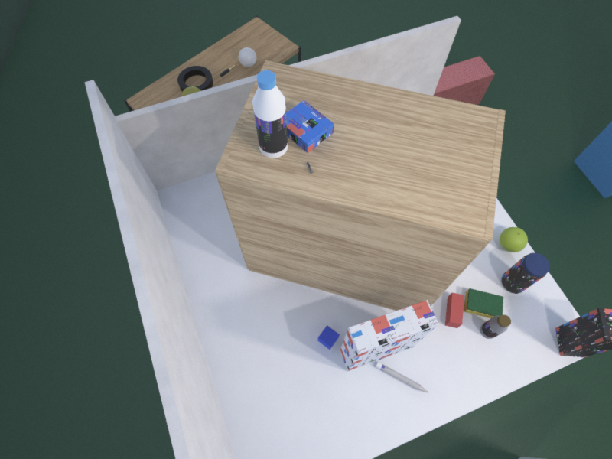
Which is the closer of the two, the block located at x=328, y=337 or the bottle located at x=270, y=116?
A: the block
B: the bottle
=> B: the bottle
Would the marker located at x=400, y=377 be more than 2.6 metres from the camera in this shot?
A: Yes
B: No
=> B: No
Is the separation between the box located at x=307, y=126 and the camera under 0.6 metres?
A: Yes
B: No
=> B: No
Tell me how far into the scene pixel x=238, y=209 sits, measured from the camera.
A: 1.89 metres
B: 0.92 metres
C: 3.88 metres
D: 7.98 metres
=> B: 0.92 metres
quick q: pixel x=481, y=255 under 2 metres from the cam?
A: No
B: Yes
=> B: Yes
